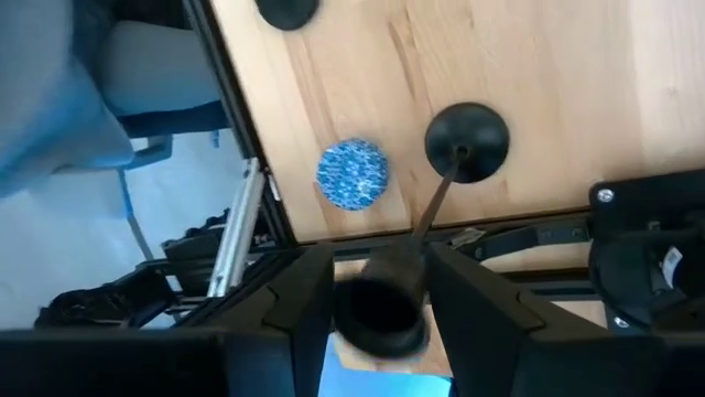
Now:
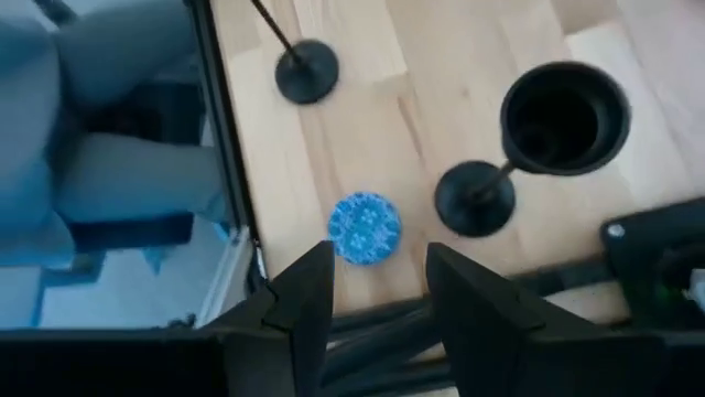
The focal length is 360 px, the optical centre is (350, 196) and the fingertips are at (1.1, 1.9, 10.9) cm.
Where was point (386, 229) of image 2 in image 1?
[369, 182]
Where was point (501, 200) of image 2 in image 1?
[492, 148]
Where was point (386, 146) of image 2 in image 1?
[375, 80]
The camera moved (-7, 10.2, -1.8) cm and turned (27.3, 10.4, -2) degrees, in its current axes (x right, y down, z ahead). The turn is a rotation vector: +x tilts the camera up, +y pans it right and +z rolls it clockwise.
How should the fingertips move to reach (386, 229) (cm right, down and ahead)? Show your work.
In image 1: (369, 182)
Lens distortion: small
With the camera's turn undone = (369, 182) rotated by (-27.3, -10.4, 2) degrees = (298, 365)
Disparity in y = 365 - 229 = 136 px
Pixels from centre = 365 - 196 = 169 px
Depth = (focal length * move down - pixels from centre * move ahead) / disparity = (360 * 10.2 - 169 * (-1.8)) / 136 = (3672 - (-304.2)) / 136 = 3976.2 / 136 = 29.2 cm
Right of the camera = (x - centre x) * depth / focal length = (386 - 350) * 29.2 / 360 = 2.9 cm
Down from the camera = (y - centre y) * depth / focal length = (229 - 196) * 29.2 / 360 = 2.7 cm
From the fingertips = (right, down, depth) - fingertips = (2.9, 2.7, 29.2) - (1.1, 1.9, 10.9) = (1.8, 0.8, 18.3) cm
If I closed now, would that point be between the fingertips? no
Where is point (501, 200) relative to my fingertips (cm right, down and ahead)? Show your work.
In image 1: (492, 148)
Lens distortion: small
With the camera's turn undone = (492, 148) rotated by (-27.3, -10.4, 2) degrees = (424, 327)
Disparity in y = 327 - 200 = 127 px
Pixels from centre = 327 - 196 = 131 px
Depth = (focal length * move down - pixels from centre * move ahead) / disparity = (360 * 10.2 - 131 * (-1.8)) / 127 = (3672 - (-235.8)) / 127 = 3907.8 / 127 = 30.8 cm
Right of the camera = (x - centre x) * depth / focal length = (501 - 350) * 30.8 / 360 = 12.9 cm
Down from the camera = (y - centre y) * depth / focal length = (200 - 196) * 30.8 / 360 = 0.3 cm
From the fingertips = (right, down, depth) - fingertips = (12.9, 0.3, 30.8) - (1.1, 1.9, 10.9) = (11.8, -1.6, 19.9) cm
If I closed now, would that point be between the fingertips? no
